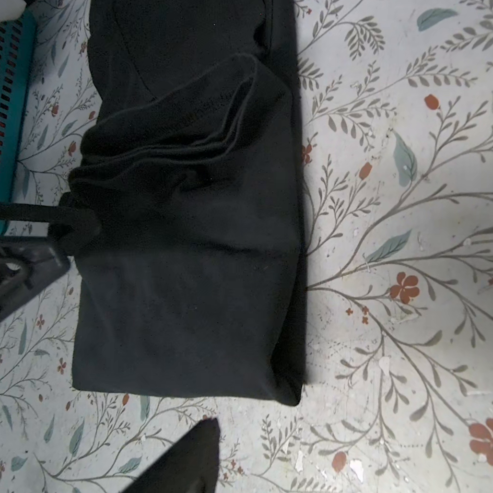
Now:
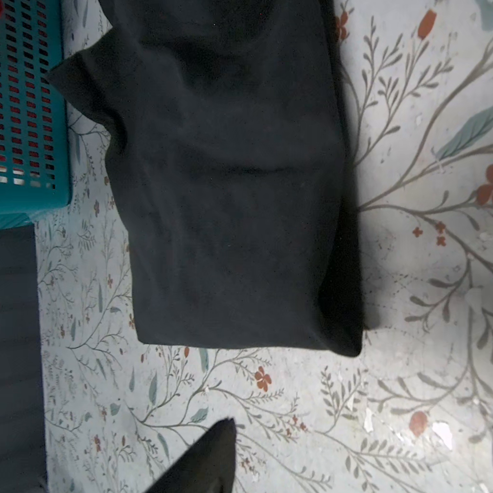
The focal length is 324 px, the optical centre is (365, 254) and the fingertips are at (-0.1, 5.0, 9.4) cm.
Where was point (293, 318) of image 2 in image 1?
[249, 373]
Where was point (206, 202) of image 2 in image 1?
[177, 268]
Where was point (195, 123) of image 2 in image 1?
[178, 205]
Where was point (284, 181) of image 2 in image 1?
[250, 263]
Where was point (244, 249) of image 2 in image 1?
[209, 312]
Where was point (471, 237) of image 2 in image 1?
[385, 320]
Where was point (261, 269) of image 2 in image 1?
[224, 331]
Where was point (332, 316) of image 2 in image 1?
[280, 372]
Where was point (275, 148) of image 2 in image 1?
[245, 235]
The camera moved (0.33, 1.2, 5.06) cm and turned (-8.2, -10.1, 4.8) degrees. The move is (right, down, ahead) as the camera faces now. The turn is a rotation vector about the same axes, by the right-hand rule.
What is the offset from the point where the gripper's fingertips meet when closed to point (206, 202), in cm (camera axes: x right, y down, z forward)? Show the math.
Same point in image 1: (177, 268)
Lens distortion: small
Without the rotation = (177, 268) rotated by (8.2, 10.1, -4.8) degrees = (247, 234)
Parallax in x = 247 - 206 = 41 px
Pixels from centre = 247 - 365 = -118 px
Depth = (focal length × move right - pixels from centre × move ahead) / parallax = (324 × 0.33 - (-118) × 5.06) / 41 = (106.92 - (-597.08)) / 41 = 704 / 41 = 17.2 cm
Right of the camera ≈ -8.4 cm
Down from the camera ≈ -2.6 cm
Offset = (right, down, depth) - fingertips = (-8.4, -2.6, 17.2) - (-0.1, 5.0, 9.4) = (-8.3, -7.6, 7.8) cm
Between the fingers? no
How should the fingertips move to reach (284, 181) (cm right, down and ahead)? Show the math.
Same point in image 1: (250, 263)
Lens distortion: small, but non-square pixels can throw off triangulation
Depth by eye ≈ 14.8 cm
Right of the camera ≈ -3.7 cm
Down from the camera ≈ -3.1 cm
Offset = (right, down, depth) - fingertips = (-3.7, -3.1, 14.8) - (-0.1, 5.0, 9.4) = (-3.6, -8.1, 5.4) cm
Between the fingers? no
